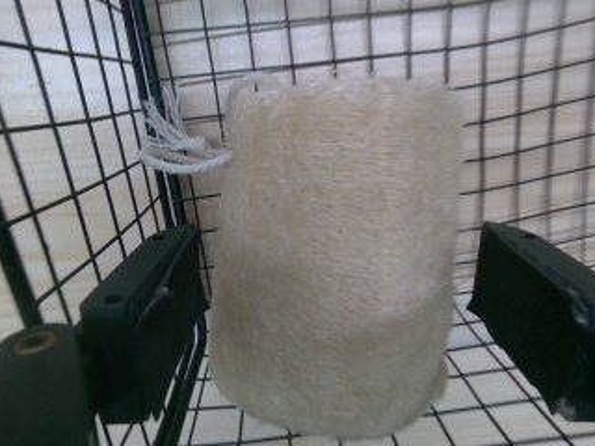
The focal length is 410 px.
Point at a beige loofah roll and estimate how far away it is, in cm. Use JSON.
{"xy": [333, 287], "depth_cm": 7.1}
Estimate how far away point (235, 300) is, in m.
0.079
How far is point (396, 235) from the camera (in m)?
0.071
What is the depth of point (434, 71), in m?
0.135
